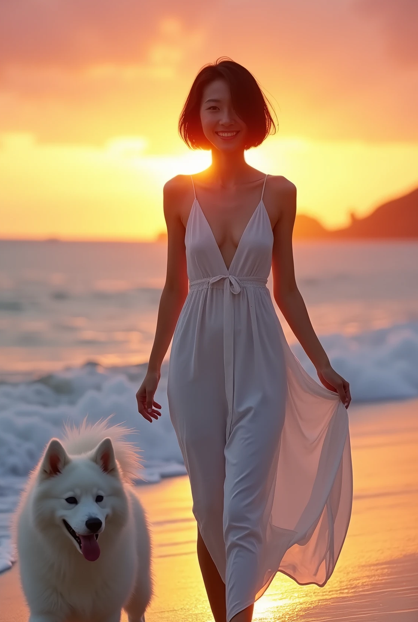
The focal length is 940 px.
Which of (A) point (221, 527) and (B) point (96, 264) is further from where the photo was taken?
(B) point (96, 264)

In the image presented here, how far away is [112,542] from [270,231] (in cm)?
128

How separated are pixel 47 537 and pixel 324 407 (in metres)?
1.17

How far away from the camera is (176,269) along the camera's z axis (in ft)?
12.0

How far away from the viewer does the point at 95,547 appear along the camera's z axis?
10.8 feet

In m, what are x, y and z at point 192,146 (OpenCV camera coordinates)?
(-0.07, -0.65, 3.72)

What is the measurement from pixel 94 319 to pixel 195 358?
1948 cm

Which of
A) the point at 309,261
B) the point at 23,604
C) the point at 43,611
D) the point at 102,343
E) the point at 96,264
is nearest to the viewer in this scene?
the point at 43,611

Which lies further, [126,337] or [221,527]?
[126,337]

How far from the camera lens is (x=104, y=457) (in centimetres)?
347

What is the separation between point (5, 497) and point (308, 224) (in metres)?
60.0

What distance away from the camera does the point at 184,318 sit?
3507mm

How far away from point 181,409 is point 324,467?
655 mm

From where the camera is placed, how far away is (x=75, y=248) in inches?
1944

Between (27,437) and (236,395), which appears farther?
(27,437)

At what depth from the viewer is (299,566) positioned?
3.62 m

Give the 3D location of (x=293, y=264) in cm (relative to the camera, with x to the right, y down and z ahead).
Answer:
(31, -17, 343)

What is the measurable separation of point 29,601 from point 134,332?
56.3ft

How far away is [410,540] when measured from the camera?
511 cm

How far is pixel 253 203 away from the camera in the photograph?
3.51m

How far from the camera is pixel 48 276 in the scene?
104ft

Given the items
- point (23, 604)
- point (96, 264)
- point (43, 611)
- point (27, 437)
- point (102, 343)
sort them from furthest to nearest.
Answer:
point (96, 264), point (102, 343), point (27, 437), point (23, 604), point (43, 611)

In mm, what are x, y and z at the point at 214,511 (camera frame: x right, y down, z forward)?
(21, 732, 3433)
